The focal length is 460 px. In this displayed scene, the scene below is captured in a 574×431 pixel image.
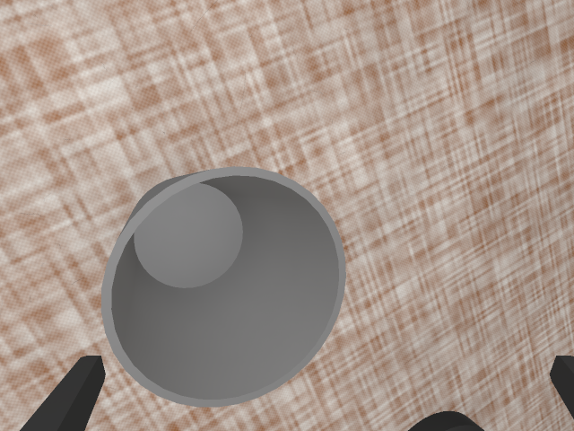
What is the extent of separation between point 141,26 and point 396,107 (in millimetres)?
145

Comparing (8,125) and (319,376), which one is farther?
(319,376)

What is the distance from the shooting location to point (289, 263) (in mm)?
204

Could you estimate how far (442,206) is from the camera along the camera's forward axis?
29.6 cm

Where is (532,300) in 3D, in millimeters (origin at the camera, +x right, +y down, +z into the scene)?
(185, 64, 347)

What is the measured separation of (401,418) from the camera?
0.319 m

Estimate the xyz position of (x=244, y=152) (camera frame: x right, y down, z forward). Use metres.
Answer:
(-0.022, -0.033, 0.238)

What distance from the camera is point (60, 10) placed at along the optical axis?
0.640 feet

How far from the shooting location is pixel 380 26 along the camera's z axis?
0.833 ft

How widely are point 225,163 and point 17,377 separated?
142mm

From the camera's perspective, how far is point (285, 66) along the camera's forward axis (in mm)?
238

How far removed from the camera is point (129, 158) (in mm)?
217

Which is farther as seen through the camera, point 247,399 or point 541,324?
point 541,324

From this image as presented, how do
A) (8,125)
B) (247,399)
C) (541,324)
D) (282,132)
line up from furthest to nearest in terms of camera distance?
(541,324)
(282,132)
(8,125)
(247,399)

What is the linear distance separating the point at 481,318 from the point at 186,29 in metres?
0.272

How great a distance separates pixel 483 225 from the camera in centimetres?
31.3

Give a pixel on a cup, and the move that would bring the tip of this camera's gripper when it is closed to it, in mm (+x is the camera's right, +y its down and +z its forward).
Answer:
(222,285), offset (-42, 1, 126)

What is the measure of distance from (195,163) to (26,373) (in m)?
0.128
